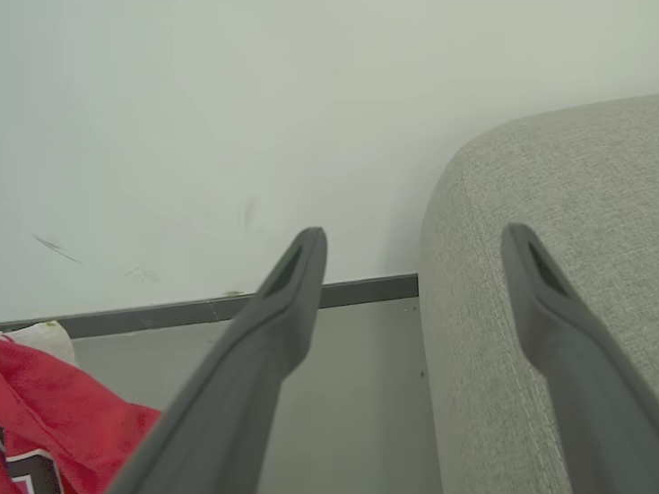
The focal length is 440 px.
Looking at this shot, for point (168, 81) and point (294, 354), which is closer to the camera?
point (294, 354)

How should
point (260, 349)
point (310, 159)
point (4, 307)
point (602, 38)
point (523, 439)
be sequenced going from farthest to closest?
1. point (4, 307)
2. point (310, 159)
3. point (602, 38)
4. point (523, 439)
5. point (260, 349)

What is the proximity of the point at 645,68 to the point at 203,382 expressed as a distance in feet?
1.608

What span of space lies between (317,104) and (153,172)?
20.1 cm

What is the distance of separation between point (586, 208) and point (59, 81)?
1.538ft

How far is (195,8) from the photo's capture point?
15.18 inches

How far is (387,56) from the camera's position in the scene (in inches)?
15.76

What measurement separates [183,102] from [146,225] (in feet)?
0.595

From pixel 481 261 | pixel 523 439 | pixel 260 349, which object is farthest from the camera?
pixel 481 261

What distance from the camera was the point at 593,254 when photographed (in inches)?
7.59

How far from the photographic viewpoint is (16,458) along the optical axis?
0.916 feet

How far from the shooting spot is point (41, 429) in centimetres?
26.9

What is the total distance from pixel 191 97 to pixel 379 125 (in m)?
0.186

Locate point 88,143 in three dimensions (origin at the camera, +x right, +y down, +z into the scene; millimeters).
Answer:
(-248, -108, 490)

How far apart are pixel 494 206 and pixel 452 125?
0.219 m

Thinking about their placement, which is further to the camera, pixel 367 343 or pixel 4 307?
pixel 4 307

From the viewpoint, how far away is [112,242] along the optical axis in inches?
23.21

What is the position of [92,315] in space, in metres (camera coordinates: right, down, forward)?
(-0.336, 0.097, 0.690)

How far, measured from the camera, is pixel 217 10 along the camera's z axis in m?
0.385

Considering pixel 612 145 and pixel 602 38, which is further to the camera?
pixel 602 38

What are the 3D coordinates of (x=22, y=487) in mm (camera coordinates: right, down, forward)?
(-176, 139, 281)

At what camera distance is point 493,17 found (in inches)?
14.44

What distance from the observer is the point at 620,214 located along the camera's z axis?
0.201 meters
